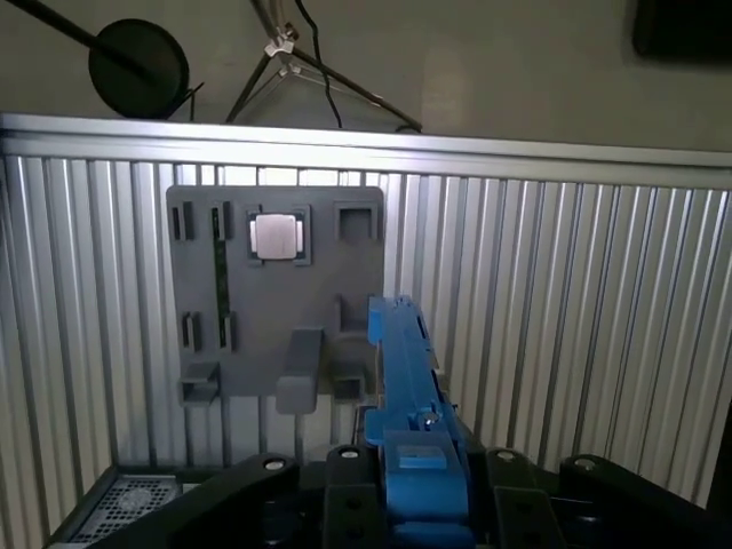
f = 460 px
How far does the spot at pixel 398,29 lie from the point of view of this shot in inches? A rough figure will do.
46
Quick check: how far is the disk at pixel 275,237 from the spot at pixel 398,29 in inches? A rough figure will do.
38
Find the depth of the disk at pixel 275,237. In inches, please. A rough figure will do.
17
